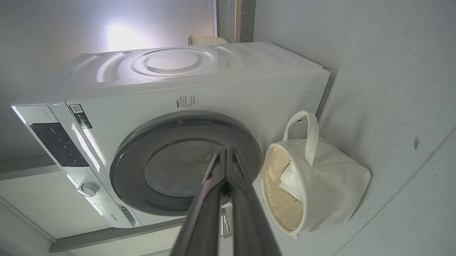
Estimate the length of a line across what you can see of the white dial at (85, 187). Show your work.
Real size ≈ 5.2 cm
Endpoints: (80, 184), (95, 193)
Size in pixels = √((95 − 80)² + (193 − 184)²) = 17 px
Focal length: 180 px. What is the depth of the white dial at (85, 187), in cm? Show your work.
Depth = focal length × real size / size in pixels = 180 × 5.2 / 17 = 55.1 cm
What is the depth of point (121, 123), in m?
0.445
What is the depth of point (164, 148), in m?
0.490
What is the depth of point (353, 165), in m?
0.460
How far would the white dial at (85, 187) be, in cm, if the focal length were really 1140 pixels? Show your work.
Depth = focal length × real size / size in pixels = 1140 × 5.2 / 17 = 348.7 cm
